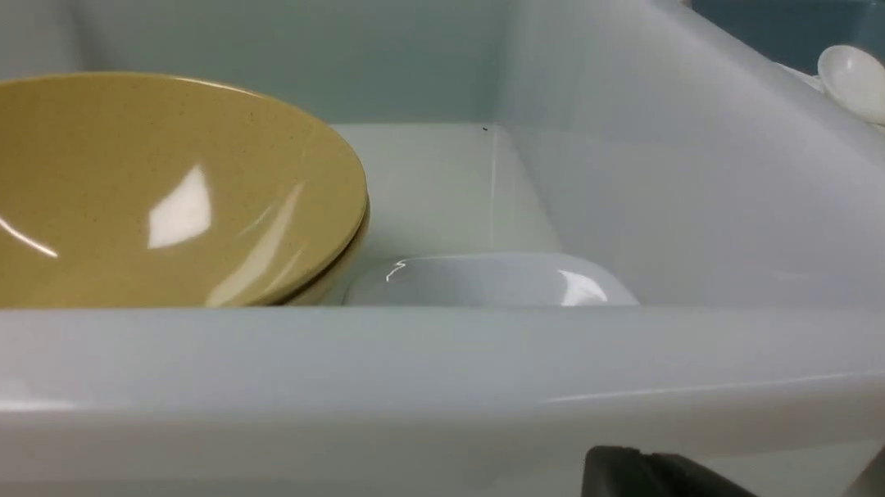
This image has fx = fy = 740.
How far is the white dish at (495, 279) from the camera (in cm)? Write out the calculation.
True span ≈ 11.2 cm
Edge pixels: (356, 280), (618, 280)
Apparent span = 618 - 356 = 262 px
Distance from the camera = focal length · true span / apparent span = 740 · 11.2 / 262 = 31.6 cm
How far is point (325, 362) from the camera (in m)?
0.131
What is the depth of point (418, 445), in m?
0.130
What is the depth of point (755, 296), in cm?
24.7
